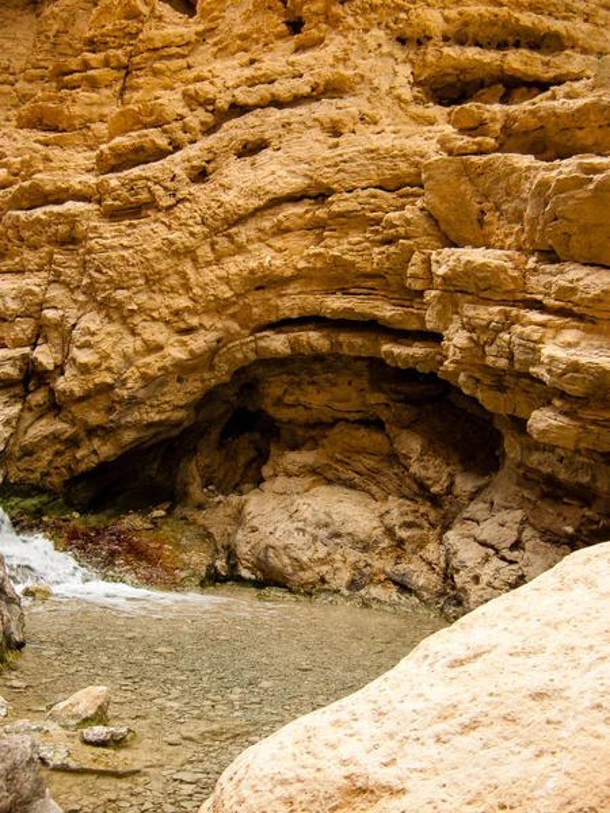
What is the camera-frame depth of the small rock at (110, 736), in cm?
497.3
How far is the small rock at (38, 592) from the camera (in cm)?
947.7
